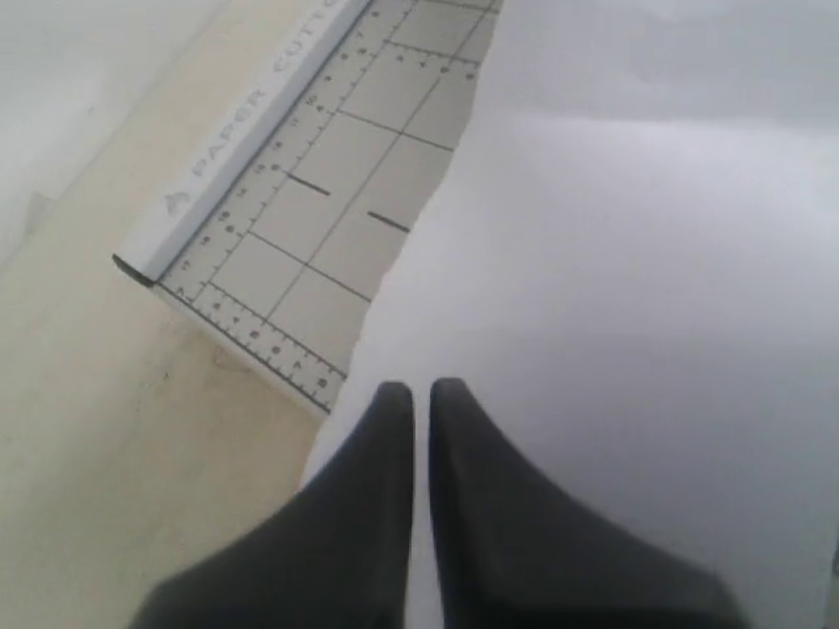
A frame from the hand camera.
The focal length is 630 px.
| the paper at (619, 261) horizontal offset from tool tip | 0.049 metres to the right. |
| gripper line to the paper, vertical (wrist cam) | 0.023 metres up. |
